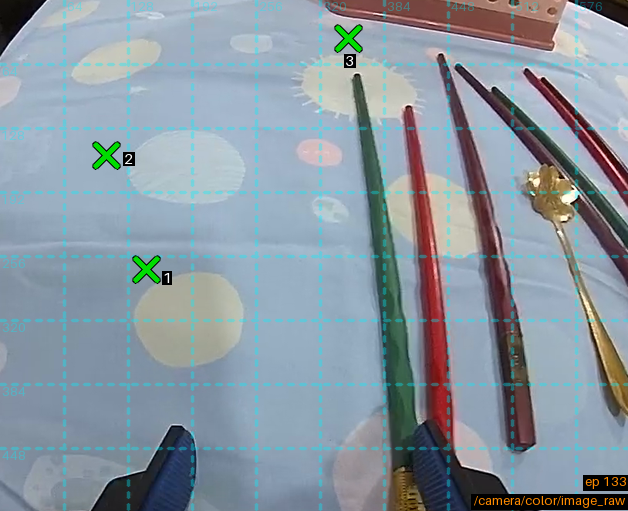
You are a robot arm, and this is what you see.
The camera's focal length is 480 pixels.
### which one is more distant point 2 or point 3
Point 3

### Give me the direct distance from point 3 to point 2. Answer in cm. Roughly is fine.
About 17 cm

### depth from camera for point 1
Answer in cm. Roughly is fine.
About 16 cm

